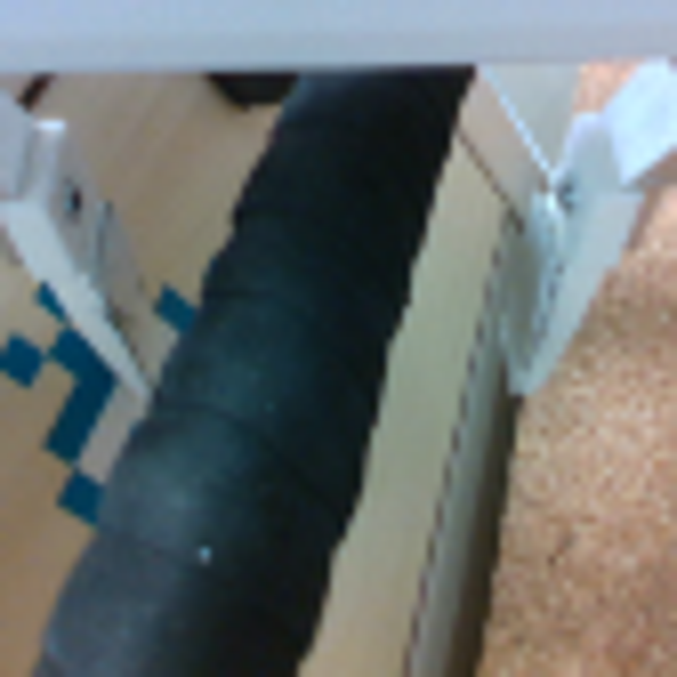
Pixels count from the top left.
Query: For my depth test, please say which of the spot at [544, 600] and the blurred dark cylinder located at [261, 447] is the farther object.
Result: The spot at [544, 600]
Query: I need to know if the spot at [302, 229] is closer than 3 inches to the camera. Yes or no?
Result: No
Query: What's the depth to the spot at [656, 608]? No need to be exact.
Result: Around 9 inches
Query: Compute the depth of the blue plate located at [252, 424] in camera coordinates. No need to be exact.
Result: Not visible
